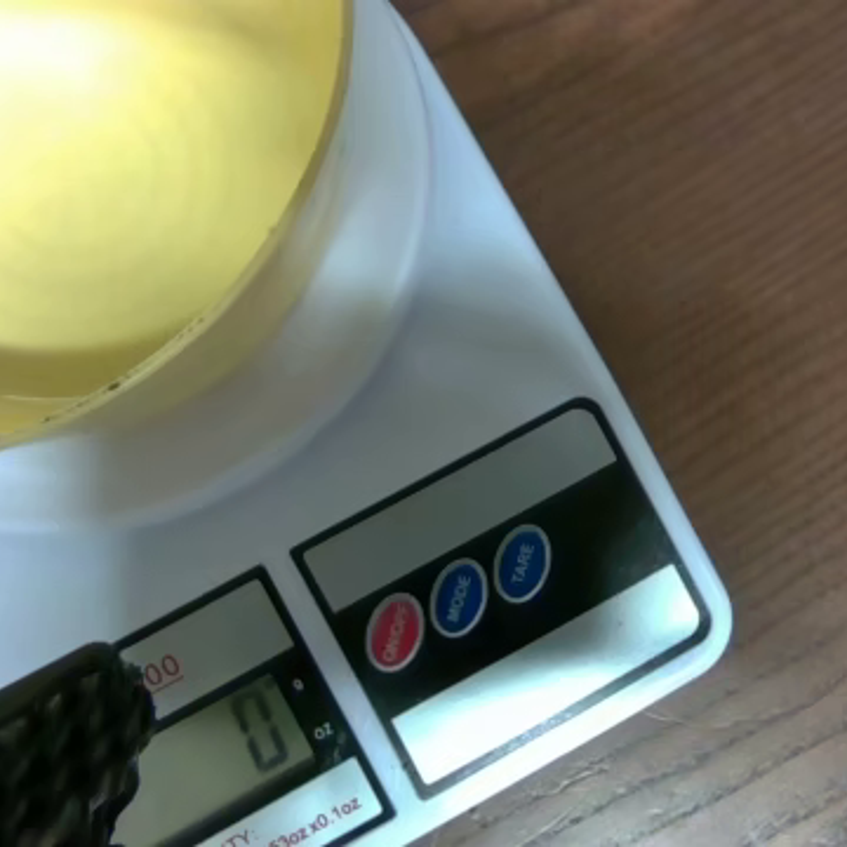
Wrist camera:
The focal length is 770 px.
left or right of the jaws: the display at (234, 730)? Left.
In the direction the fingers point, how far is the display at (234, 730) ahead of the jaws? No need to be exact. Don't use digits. Four centimetres.
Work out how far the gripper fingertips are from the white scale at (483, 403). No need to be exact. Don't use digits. Seven centimetres.
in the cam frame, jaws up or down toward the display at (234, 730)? Down.
